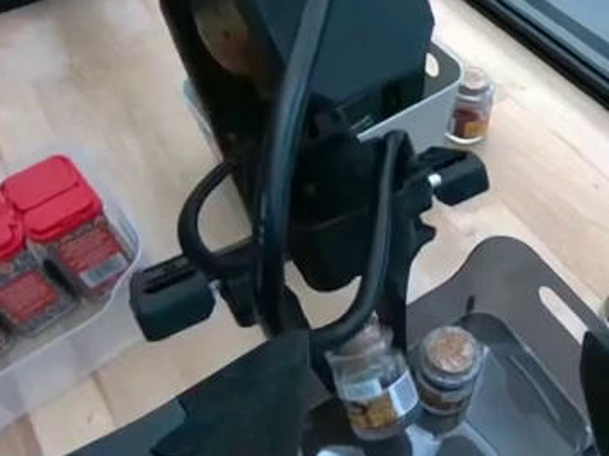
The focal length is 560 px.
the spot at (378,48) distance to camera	0.183 m.
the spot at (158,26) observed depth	0.645 m.
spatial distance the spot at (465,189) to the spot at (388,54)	0.115 m.
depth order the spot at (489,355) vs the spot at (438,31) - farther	The spot at (438,31).
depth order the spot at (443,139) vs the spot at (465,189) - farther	The spot at (443,139).
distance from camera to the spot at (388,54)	0.185 m.
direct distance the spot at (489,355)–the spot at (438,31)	0.372 m.
